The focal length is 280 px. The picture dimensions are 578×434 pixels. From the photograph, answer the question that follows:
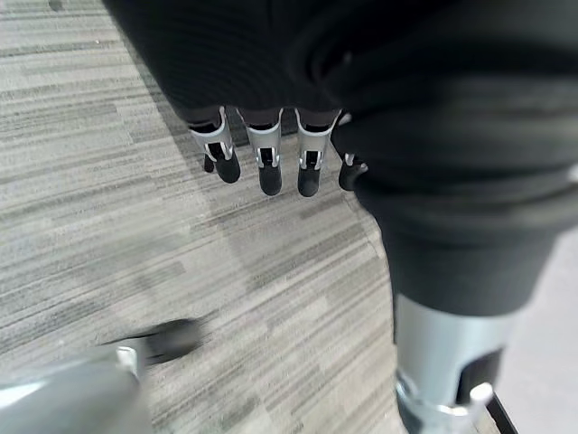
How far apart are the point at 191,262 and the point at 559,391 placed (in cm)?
87.1

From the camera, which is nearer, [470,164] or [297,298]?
[470,164]

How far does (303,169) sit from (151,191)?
0.575m

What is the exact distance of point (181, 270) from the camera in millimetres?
616

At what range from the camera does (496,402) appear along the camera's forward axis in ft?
2.497

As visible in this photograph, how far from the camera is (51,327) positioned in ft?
1.644

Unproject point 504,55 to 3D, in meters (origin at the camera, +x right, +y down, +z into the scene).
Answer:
(0.031, -0.026, 0.042)

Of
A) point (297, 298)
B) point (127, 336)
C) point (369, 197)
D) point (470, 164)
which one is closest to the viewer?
point (470, 164)

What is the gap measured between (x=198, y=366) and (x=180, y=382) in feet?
0.132

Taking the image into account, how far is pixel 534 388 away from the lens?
671 mm

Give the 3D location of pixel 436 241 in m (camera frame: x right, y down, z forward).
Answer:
(0.032, 0.002, 0.064)

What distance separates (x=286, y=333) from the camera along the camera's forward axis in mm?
674

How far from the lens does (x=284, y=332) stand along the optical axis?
2.202ft

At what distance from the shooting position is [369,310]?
31.40 inches

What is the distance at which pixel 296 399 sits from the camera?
64.1 centimetres

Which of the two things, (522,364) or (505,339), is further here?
(522,364)

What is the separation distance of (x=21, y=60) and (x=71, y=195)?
33.3 centimetres

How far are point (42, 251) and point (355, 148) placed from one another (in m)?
0.668

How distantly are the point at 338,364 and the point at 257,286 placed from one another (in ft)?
0.927

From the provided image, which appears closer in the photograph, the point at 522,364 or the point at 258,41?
the point at 258,41

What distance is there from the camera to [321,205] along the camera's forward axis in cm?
83.2

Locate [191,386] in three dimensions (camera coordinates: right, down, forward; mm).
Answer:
(-205, 302, 564)

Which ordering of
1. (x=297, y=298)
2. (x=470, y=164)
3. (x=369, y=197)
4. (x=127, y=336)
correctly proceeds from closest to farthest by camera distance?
(x=470, y=164)
(x=369, y=197)
(x=127, y=336)
(x=297, y=298)
